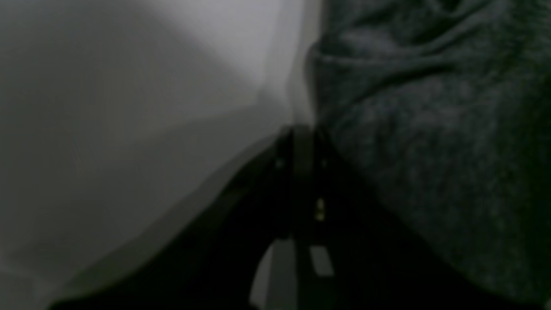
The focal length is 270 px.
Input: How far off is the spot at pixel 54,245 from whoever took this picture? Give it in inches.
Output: 3.9 inches
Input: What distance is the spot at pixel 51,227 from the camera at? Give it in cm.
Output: 9.7 centimeters
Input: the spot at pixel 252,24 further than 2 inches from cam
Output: Yes
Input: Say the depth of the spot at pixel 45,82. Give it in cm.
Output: 9.1 centimeters
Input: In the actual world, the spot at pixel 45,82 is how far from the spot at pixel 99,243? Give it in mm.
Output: 56 millimeters
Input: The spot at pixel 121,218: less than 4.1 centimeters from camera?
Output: No
